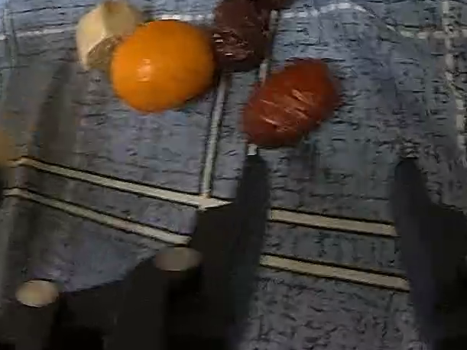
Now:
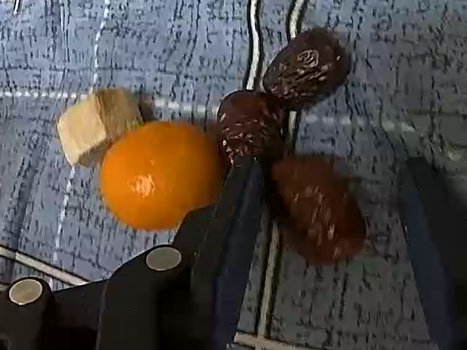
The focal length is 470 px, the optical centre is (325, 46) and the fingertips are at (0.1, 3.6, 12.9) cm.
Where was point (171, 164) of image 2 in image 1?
[168, 49]
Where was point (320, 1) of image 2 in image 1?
out of view
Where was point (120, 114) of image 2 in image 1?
[124, 19]
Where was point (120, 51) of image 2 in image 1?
out of view
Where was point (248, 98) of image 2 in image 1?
[238, 3]
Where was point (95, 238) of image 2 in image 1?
[109, 138]
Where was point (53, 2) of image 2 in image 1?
out of view
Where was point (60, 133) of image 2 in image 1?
[79, 51]
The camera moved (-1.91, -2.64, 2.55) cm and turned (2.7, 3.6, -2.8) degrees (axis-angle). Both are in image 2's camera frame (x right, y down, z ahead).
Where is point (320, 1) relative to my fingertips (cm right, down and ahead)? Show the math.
Same point in image 1: out of view, so can't triangulate
Depth ≈ 15.8 cm
Right of the camera = (x - centre x) * depth / focal length = (320 - 325) * 15.8 / 470 = -0.2 cm
Down from the camera = (y - centre y) * depth / focal length = (1 - 46) * 15.8 / 470 = -1.5 cm
From the fingertips = (right, down, depth) - fingertips = (-0.2, -1.5, 15.8) - (0.1, 3.6, 12.9) = (-0.3, -5.1, 2.9) cm
Between the fingers? no
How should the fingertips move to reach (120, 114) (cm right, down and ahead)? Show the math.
Same point in image 1: (124, 19)
Lens distortion: too large to triangulate
Depth ≈ 13.9 cm
Right of the camera ≈ -6.6 cm
Down from the camera ≈ 2.1 cm
From the fingertips = (right, down, depth) - fingertips = (-6.6, 2.1, 13.9) - (0.1, 3.6, 12.9) = (-6.7, -1.5, 1.0) cm
Between the fingers? no
